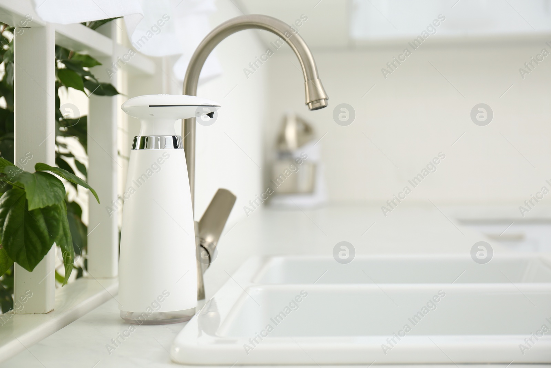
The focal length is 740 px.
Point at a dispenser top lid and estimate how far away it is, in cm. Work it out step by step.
Pixel: (168, 106)
Endpoints: (121, 106), (219, 106)
Apparent size = 219 - 121 = 98 px
Actual size ≈ 10.9 cm
Distance = focal length * actual size / apparent size = 740 * 10.9 / 98 = 82.3 cm
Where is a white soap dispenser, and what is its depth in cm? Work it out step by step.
Pixel: (159, 215)
Endpoints: (154, 322), (164, 94)
Apparent size = sqrt((164 - 154)^2 + (322 - 94)^2) = 228 px
Actual size ≈ 25.7 cm
Distance = focal length * actual size / apparent size = 740 * 25.7 / 228 = 83.4 cm
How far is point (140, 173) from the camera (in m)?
0.831
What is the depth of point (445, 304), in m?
1.025
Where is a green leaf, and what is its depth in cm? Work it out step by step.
Pixel: (65, 242)
Endpoints: (63, 201), (66, 282)
Apparent size = sqrt((66 - 63)^2 + (282 - 201)^2) = 81 px
Actual size ≈ 8.9 cm
Distance = focal length * actual size / apparent size = 740 * 8.9 / 81 = 81.3 cm
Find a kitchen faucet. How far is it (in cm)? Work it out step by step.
Pixel: (190, 80)
Endpoints: (197, 297), (270, 16)
Apparent size = sqrt((270 - 197)^2 + (297 - 16)^2) = 290 px
Actual size ≈ 37.0 cm
Distance = focal length * actual size / apparent size = 740 * 37.0 / 290 = 94.4 cm
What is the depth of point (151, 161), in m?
0.834
